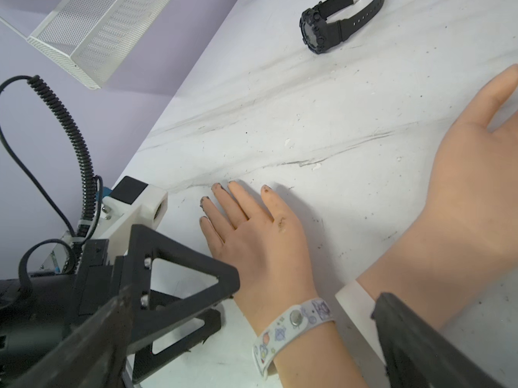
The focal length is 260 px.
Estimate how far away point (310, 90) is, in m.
0.34
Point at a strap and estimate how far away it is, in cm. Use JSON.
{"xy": [352, 24], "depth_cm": 32.8}
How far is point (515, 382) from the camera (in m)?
0.14
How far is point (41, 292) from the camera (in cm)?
16.5
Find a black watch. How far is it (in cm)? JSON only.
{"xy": [324, 35], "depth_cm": 33.1}
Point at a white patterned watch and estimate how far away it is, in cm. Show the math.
Position in the image: (309, 314)
Opposite edges: (255, 362), (325, 302)
Span in pixels = √((325 − 255)² + (362 − 302)²) = 92 px
Physical span ≈ 6.2 cm
Distance from the camera = focal length × physical span / span in pixels = 260 × 6.2 / 92 = 17.5 cm
